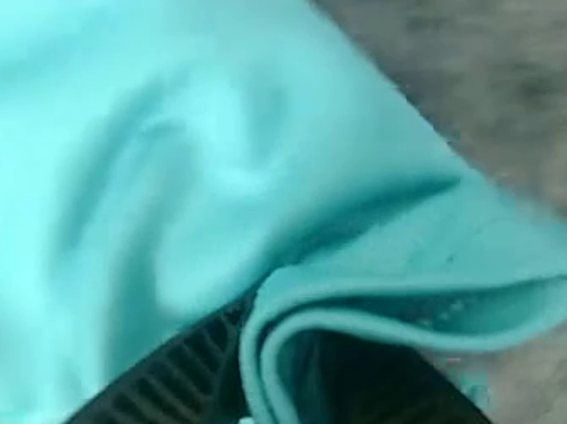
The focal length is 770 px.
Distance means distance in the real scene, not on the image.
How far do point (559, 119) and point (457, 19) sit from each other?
29mm

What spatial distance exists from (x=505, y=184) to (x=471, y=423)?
0.227 feet

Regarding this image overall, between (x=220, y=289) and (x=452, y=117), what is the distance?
5.6 centimetres

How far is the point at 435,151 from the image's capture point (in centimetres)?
13.3

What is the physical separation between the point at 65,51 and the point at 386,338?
7.5 centimetres

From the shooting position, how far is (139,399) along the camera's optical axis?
10.5 cm

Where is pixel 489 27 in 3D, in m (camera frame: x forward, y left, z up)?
(0.140, -0.038, 0.034)

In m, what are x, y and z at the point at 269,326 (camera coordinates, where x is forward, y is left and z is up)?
(0.122, 0.002, -0.018)

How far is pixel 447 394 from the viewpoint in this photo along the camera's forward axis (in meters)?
0.11

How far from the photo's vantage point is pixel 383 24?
0.464ft

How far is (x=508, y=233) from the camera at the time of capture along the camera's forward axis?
0.429 feet

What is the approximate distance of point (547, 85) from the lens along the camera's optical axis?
5.71 inches

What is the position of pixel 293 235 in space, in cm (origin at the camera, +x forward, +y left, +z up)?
(13.5, -0.2, -0.4)

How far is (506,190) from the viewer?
0.517 feet

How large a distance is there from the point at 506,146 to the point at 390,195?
0.110 feet

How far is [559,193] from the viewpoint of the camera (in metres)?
0.16

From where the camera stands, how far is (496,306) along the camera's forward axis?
0.13 meters

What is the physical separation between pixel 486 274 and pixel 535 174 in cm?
3.6
